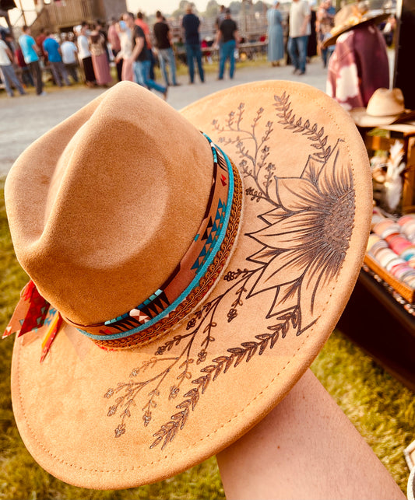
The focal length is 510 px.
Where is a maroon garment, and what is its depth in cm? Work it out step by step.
Position in the image: (358, 67)
Opposite edges: (345, 108), (371, 24)
Apparent size = √((371 − 345)² + (108 − 24)²) = 88 px
Real size ≈ 49.9 cm
Distance = focal length × real size / apparent size = 510 × 49.9 / 88 = 289.2 cm
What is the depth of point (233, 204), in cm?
140.0
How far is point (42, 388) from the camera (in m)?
1.492
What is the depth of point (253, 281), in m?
1.335
